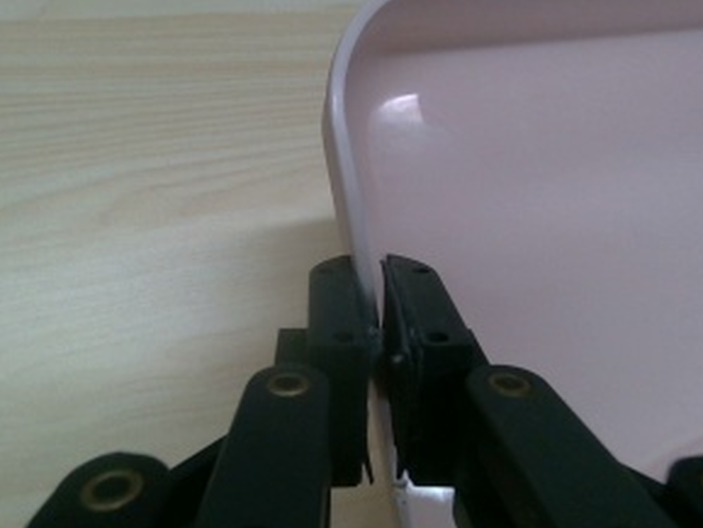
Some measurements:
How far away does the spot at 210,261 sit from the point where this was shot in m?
0.231 m
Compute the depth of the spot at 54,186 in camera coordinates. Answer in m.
0.218 m
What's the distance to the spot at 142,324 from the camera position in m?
0.220 m
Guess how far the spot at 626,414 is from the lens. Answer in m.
0.183 m
